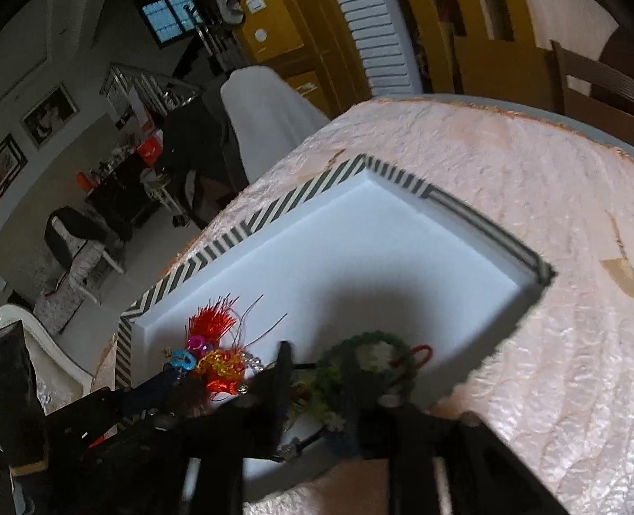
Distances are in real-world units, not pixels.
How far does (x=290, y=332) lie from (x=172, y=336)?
0.137 m

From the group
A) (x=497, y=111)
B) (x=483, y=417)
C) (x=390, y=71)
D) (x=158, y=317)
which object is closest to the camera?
(x=483, y=417)

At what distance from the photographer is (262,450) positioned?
2.78 inches

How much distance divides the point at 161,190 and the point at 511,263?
115.71 inches

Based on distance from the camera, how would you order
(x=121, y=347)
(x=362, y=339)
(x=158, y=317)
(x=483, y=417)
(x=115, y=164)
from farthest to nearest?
(x=115, y=164), (x=158, y=317), (x=121, y=347), (x=362, y=339), (x=483, y=417)

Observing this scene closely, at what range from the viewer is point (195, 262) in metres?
0.254

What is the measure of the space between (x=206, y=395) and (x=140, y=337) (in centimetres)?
14.1

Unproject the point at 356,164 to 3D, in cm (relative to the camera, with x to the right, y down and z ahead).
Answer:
(4.3, -10.2, 27.6)

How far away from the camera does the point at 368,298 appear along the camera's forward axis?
0.193m

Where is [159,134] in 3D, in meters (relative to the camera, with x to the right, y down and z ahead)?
(-1.508, -1.235, 2.071)

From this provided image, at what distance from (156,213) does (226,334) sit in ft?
10.630

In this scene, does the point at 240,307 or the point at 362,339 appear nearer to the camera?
the point at 362,339

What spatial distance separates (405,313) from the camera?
0.175 meters

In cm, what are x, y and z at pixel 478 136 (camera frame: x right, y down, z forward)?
(23.1, -18.1, 30.5)

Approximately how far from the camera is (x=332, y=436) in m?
0.129

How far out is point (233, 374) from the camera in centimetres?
17.6

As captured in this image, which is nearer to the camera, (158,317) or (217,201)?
(158,317)

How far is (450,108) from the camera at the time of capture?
1.294 feet

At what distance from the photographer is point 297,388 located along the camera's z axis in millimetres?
159

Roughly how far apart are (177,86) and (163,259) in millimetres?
1458

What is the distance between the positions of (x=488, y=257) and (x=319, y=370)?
0.150 metres

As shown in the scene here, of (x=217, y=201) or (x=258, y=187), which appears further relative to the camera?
(x=217, y=201)

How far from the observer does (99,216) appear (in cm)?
237.3
